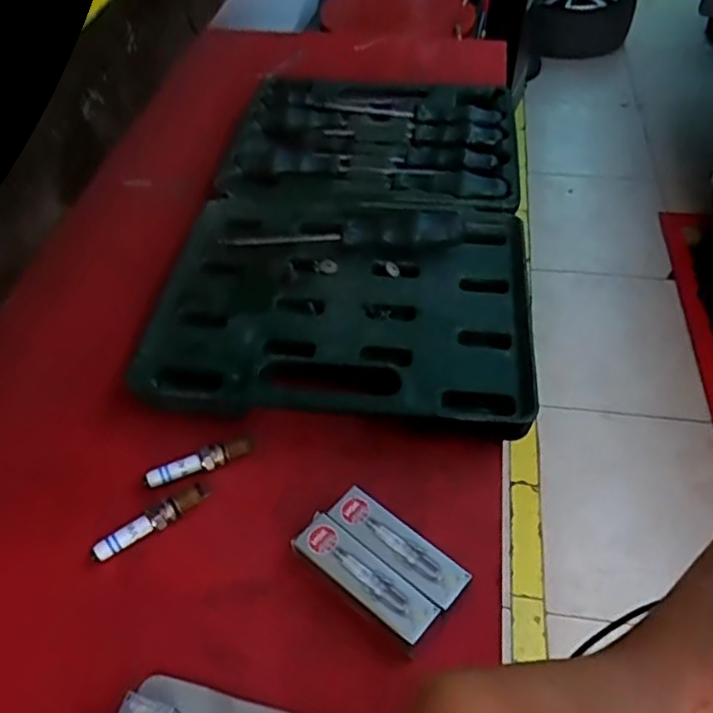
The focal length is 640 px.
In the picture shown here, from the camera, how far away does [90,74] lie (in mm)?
556

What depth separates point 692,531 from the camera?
173.1 cm

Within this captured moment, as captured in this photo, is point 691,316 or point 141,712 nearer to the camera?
point 141,712

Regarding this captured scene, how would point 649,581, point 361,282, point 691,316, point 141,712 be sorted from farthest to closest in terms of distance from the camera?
point 691,316, point 649,581, point 361,282, point 141,712

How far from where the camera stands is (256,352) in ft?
1.470

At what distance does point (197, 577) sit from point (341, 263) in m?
0.256

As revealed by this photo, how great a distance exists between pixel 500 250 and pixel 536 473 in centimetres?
135.7

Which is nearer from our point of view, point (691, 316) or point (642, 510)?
point (642, 510)

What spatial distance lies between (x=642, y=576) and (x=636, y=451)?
34.7 cm

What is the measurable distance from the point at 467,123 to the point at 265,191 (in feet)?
0.686

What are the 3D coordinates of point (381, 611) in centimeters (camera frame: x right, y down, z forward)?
(1.3, 13.1, 32.8)

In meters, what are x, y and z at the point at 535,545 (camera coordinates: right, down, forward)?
(0.446, 0.471, 1.589)

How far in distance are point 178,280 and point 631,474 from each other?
164.2 cm

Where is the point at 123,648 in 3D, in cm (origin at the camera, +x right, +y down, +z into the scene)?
(-12.3, 15.4, 33.7)

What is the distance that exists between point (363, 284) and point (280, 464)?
0.158 m

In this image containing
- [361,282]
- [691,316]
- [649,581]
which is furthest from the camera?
[691,316]

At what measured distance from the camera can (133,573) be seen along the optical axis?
1.180 feet

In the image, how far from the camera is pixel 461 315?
46.4 centimetres

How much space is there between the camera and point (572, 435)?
183.0 centimetres

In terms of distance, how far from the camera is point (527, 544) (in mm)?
1587

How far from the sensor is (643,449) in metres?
1.823

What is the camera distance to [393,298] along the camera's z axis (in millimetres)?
480
